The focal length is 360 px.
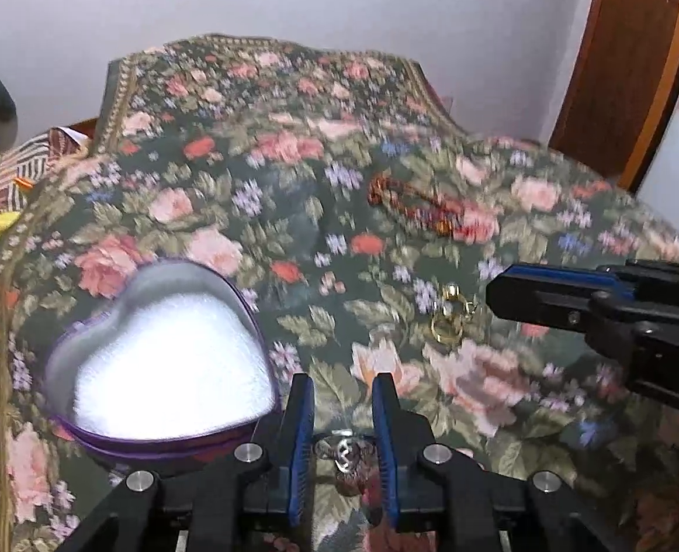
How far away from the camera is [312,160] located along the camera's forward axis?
27.2 cm

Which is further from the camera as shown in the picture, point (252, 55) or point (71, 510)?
point (252, 55)

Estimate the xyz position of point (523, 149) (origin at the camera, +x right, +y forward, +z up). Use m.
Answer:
(0.192, 0.327, 0.136)

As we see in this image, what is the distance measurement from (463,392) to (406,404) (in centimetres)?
3.3

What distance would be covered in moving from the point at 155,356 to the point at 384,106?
2.354ft

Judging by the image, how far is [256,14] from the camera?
116.1 cm

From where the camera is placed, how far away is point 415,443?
8.2 cm

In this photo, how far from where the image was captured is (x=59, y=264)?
0.615ft

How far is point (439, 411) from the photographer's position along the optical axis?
0.16m

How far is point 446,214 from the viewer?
276 millimetres

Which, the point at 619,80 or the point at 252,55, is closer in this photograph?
the point at 252,55

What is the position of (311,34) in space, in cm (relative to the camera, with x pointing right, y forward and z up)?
(-12.5, 129.8, 104.4)

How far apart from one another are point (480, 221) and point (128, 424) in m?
0.27

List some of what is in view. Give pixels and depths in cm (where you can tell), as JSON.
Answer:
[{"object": "silver heart pendant", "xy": [343, 454], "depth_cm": 13.6}, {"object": "red-brown beaded necklace", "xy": [430, 208]}, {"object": "floral bedspread", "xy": [285, 164], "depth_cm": 26.6}, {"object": "wooden door", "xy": [635, 35]}, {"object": "open heart-shaped purple tin", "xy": [156, 363], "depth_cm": 13.3}]

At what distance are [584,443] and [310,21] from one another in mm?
1636

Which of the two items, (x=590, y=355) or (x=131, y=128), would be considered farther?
(x=131, y=128)

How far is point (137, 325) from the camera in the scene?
0.15 meters

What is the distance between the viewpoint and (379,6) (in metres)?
1.26
